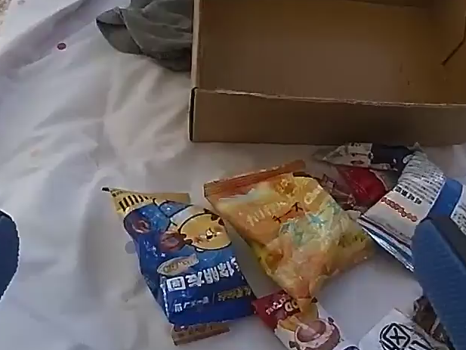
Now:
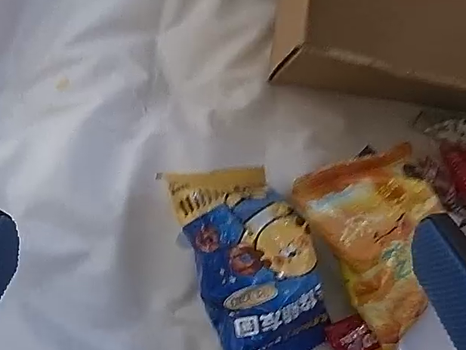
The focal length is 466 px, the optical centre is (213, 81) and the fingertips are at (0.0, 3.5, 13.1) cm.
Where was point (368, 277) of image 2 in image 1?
[272, 247]
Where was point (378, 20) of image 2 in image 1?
[273, 85]
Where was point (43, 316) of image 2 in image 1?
[20, 301]
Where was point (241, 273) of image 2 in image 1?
[170, 250]
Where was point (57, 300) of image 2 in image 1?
[32, 291]
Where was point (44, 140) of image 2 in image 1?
[20, 190]
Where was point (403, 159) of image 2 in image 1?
[297, 169]
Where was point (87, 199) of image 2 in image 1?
[54, 222]
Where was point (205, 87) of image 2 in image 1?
[141, 147]
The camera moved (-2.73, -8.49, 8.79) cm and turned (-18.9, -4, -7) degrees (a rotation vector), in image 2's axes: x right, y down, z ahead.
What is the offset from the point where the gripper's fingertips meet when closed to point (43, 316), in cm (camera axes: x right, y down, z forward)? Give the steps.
Same point in image 1: (20, 301)
Lens distortion: large, but it has little effect on this depth
Corrected for the turn = (20, 301) rotated by (18.9, 4, 7) degrees = (58, 110)
Parallax in y = 110 - 316 = -206 px
Pixels from centre = 110 - 81 = 29 px
Depth = (focal length * move down - pixels from centre * move ahead) / parallax = (466 * (-8.49) - 29 * 8.79) / (-206) = (-3956.34 - 254.91) / (-206) = -4211.25 / (-206) = 20.4 cm
Right of the camera ≈ -8.7 cm
Down from the camera ≈ 11.9 cm
Offset = (right, down, depth) - fingertips = (-8.7, 11.9, 20.4) - (0.0, 3.5, 13.1) = (-8.7, 8.4, 7.3) cm
If I closed now, would that point be between the fingertips? no
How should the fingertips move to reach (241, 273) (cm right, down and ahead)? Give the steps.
Same point in image 1: (170, 250)
Lens distortion: large, but it has little effect on this depth
Corrected for the turn = (170, 250) rotated by (18.9, 4, 7) degrees = (195, 85)
Parallax in y = 85 - 273 = -188 px
Pixels from centre = 85 - 81 = 4 px
Depth = (focal length * move down - pixels from centre * move ahead) / parallax = (466 * (-8.49) - 4 * 8.79) / (-188) = (-3956.34 - 35.16) / (-188) = -3991.5 / (-188) = 21.2 cm
Right of the camera ≈ 1.4 cm
Down from the camera ≈ 9.3 cm
Offset = (right, down, depth) - fingertips = (1.4, 9.3, 21.2) - (0.0, 3.5, 13.1) = (1.4, 5.8, 8.1) cm
If I closed now, would that point be between the fingertips? no
